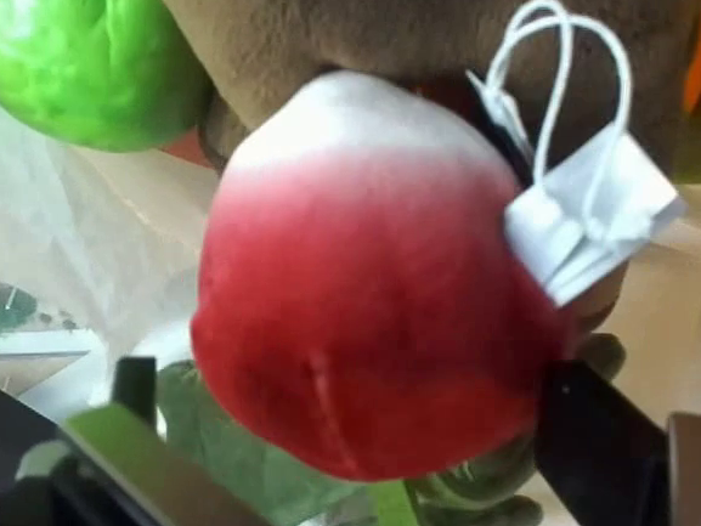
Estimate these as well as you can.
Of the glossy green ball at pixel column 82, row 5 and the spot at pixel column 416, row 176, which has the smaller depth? the spot at pixel column 416, row 176
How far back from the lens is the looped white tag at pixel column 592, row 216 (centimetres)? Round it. about 14 centimetres
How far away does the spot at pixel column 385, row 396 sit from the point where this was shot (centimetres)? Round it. about 15 centimetres
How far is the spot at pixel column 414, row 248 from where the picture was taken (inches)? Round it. about 6 inches
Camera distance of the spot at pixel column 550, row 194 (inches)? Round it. about 6 inches
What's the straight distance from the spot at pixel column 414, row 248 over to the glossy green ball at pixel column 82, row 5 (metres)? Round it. about 0.10 metres
